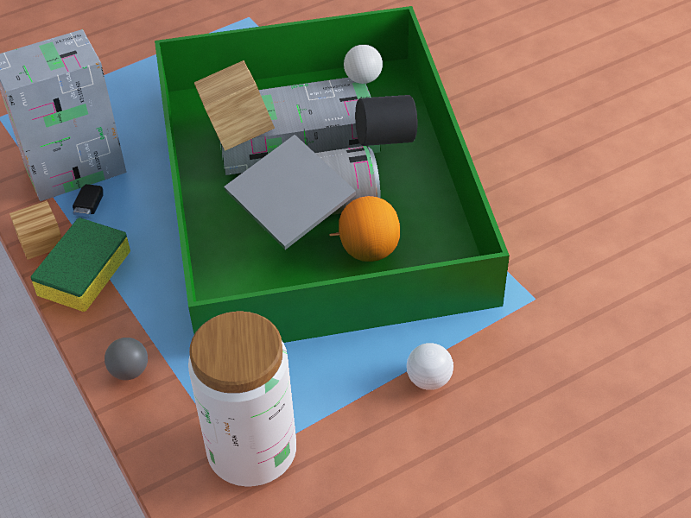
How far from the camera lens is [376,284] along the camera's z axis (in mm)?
1047

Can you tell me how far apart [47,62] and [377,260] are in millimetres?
385

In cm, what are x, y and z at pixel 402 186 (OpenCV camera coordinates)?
(6.1, -7.9, 121.9)

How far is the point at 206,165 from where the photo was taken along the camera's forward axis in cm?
124.8

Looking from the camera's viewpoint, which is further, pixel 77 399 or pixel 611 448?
pixel 77 399

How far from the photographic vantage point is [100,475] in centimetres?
200.2

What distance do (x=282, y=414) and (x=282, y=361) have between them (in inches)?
2.08

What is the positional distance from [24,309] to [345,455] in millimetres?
1418

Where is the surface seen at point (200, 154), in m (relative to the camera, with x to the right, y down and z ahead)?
(-0.161, -0.117, 1.261)

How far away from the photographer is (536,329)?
1089mm

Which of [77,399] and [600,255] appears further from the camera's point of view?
[77,399]

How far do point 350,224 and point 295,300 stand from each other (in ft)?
0.359

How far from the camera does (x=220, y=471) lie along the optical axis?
3.187ft

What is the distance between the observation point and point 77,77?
1132 millimetres

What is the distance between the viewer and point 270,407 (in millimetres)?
902

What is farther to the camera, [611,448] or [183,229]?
[183,229]

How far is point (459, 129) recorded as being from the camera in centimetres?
117.0

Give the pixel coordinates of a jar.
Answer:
(244, 397)

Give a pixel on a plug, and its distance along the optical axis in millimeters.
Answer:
(87, 200), 1204 millimeters
